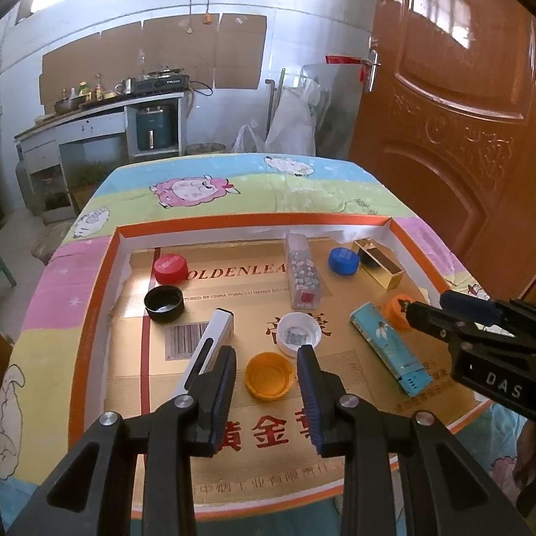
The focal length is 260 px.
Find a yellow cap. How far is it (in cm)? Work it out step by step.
Pixel: (269, 372)
Edge pixels: (251, 359), (286, 393)
Apparent span = sqrt((286 - 251)^2 + (393 - 359)^2) = 49 px
Physical span: about 3.0 cm
Distance = focal length * physical span / apparent span = 260 * 3.0 / 49 = 15.9 cm
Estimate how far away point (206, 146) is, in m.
1.59
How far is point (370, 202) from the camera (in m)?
0.37
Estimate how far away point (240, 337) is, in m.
0.17
